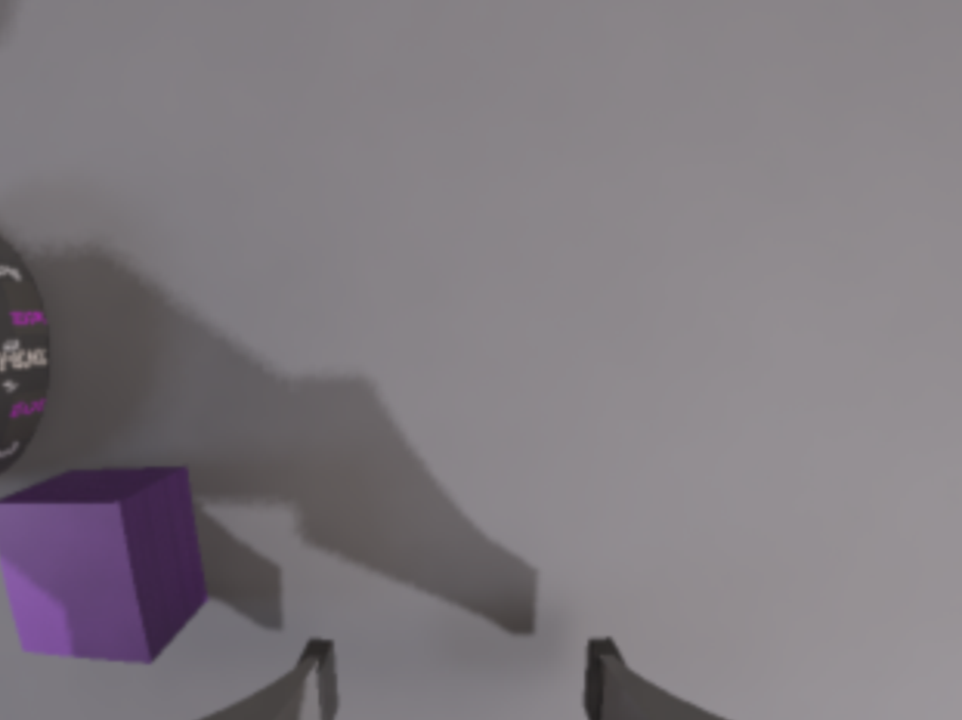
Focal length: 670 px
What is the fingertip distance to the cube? 3.7 inches
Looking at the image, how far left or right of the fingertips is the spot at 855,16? Right by 4.9 inches
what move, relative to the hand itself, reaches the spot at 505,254 Right by 0.5 inches / up by 4.2 inches / forward by 0.7 inches
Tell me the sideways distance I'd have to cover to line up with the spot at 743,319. Right by 3.1 inches
